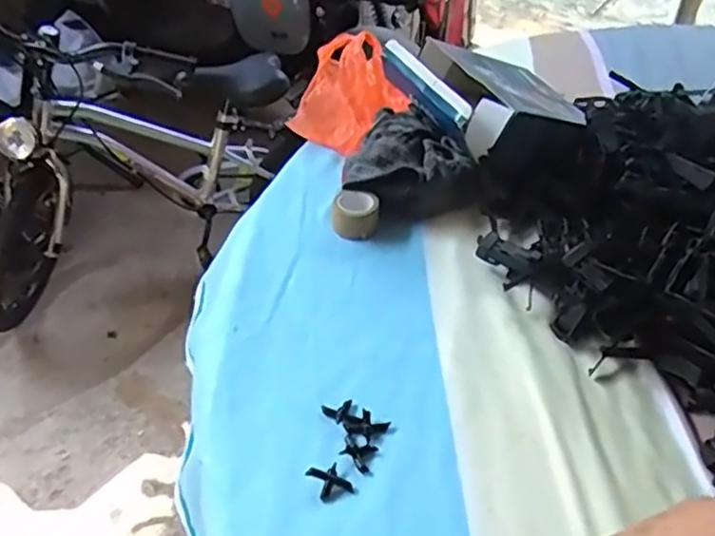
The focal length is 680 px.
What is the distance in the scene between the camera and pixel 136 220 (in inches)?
80.62

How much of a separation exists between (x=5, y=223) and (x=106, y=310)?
37.1 centimetres

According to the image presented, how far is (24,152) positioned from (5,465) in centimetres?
62.7

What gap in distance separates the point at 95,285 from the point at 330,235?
1.40 metres

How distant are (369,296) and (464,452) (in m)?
0.15

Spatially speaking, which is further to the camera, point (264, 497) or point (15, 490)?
point (15, 490)

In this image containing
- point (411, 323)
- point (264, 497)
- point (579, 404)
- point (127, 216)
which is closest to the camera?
point (264, 497)

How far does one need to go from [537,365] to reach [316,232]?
21.0 cm

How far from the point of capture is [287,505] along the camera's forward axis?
0.38m

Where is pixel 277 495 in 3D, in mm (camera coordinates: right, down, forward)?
(-45, 127, 382)

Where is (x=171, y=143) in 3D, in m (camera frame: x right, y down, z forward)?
(-0.440, -0.296, 1.618)

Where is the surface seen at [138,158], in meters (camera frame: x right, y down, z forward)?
(-0.505, -0.253, 1.577)

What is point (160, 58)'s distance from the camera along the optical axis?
129.5cm

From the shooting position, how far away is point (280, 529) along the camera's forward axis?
0.37 m

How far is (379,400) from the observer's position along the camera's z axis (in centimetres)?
43.0

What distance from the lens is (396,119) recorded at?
0.61 meters

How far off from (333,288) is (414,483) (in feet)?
0.56

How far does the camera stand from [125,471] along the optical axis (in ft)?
4.42

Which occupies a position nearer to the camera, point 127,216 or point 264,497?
point 264,497

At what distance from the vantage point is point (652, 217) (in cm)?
45.3

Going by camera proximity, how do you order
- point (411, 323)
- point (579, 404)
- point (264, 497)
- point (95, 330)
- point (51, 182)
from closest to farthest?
1. point (264, 497)
2. point (579, 404)
3. point (411, 323)
4. point (51, 182)
5. point (95, 330)

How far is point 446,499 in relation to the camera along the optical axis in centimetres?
38.2

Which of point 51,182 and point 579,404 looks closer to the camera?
point 579,404
